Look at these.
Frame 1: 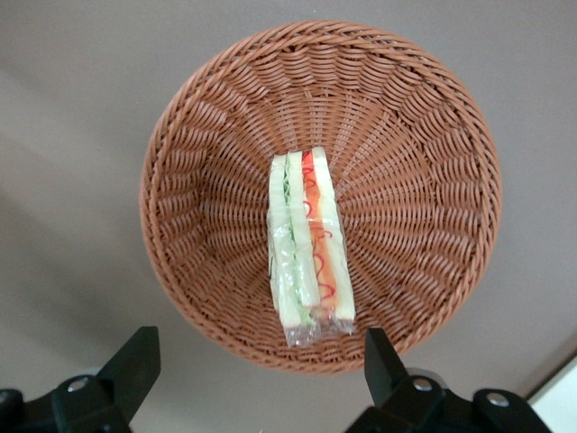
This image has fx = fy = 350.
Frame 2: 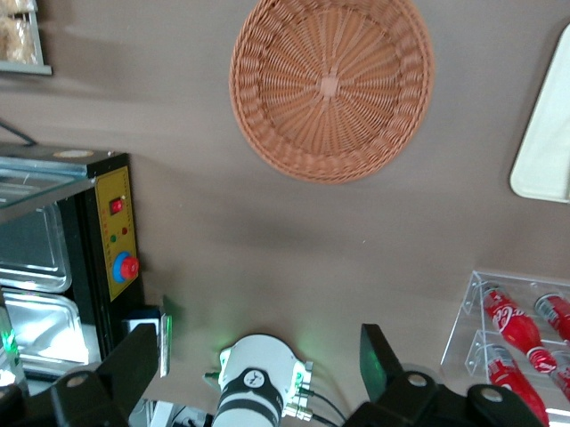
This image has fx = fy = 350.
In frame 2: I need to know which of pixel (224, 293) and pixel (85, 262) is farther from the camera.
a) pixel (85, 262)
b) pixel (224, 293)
b
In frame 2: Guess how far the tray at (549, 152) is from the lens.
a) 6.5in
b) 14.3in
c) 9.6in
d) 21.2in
d
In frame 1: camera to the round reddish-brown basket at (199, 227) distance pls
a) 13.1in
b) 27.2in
a
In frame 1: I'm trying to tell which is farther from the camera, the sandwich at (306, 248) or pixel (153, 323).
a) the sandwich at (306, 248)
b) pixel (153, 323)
b
